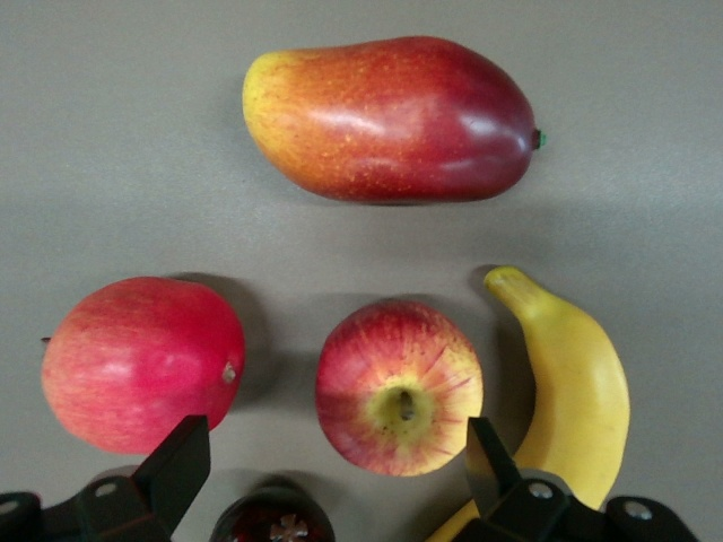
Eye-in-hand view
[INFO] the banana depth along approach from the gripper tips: 3.1 centimetres.
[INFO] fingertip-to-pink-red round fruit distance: 7.9 centimetres.
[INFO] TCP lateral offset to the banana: Right: 10.5 centimetres.
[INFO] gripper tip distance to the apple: 3.1 centimetres.
